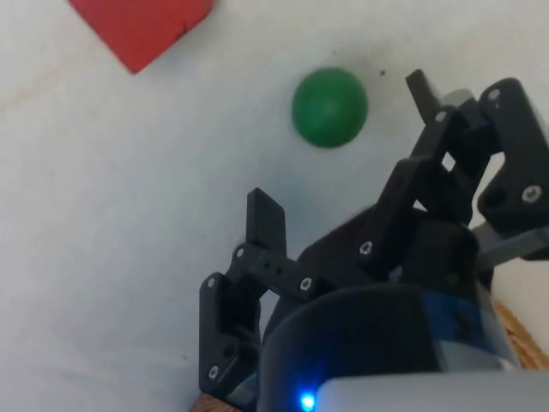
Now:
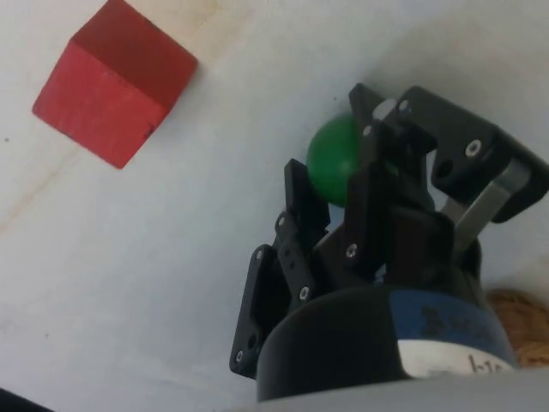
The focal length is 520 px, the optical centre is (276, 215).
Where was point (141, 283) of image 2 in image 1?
[78, 241]
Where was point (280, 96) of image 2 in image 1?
[286, 41]
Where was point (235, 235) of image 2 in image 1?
[201, 190]
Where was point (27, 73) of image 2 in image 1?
out of view
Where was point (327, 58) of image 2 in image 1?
[339, 10]
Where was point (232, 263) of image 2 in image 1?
[189, 223]
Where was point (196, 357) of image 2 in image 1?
[113, 340]
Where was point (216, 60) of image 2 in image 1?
out of view
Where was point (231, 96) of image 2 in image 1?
[240, 34]
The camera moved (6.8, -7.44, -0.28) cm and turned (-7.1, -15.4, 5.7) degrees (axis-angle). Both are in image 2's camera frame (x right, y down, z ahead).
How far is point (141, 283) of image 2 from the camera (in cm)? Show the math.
Same point in image 1: (78, 241)
Lens distortion: small
Corrected for the turn = (78, 241) rotated by (7.1, 15.4, -5.7) degrees = (227, 188)
Shift in y = 188 - 283 = -95 px
Pixels from centre = 188 - 215 = -27 px
Depth = (focal length * move down - pixels from centre * move ahead) / shift = (520 * (-7.44) - (-27) * (-0.28)) / (-95) = (-3868.8 - 7.56) / (-95) = -3876.36 / (-95) = 40.8 cm
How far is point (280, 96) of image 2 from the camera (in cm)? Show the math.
Same point in image 1: (286, 41)
Lens distortion: small
Corrected for the turn = (286, 41) rotated by (7.1, 15.4, -5.7) degrees = (412, -50)
Shift in y = -50 - 96 = -146 px
Pixels from centre = -50 - 215 = -265 px
Depth = (focal length * move down - pixels from centre * move ahead) / shift = (520 * (-7.44) - (-265) * (-0.28)) / (-146) = (-3868.8 - 74.2) / (-146) = -3943 / (-146) = 27.0 cm
